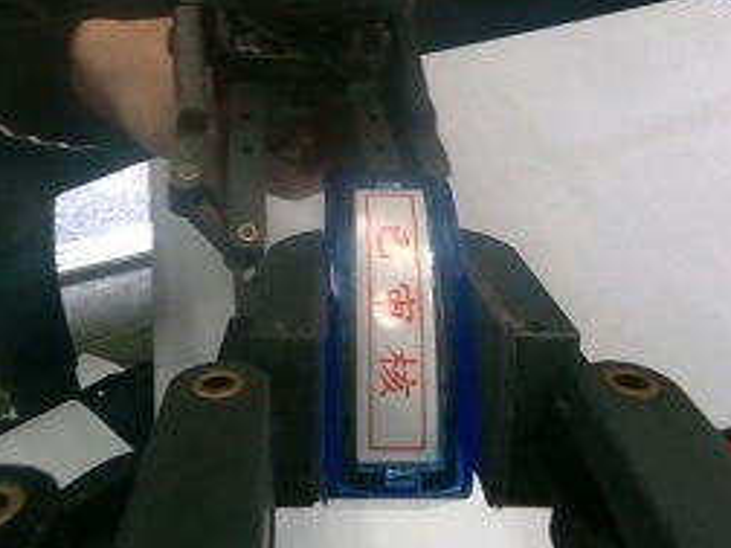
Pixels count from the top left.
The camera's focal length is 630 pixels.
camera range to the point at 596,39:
50.9 cm.
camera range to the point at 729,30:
50.0 cm.
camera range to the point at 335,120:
19.4 cm.
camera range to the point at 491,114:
45.4 cm.
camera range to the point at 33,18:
24.3 cm.
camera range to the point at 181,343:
33.8 cm.
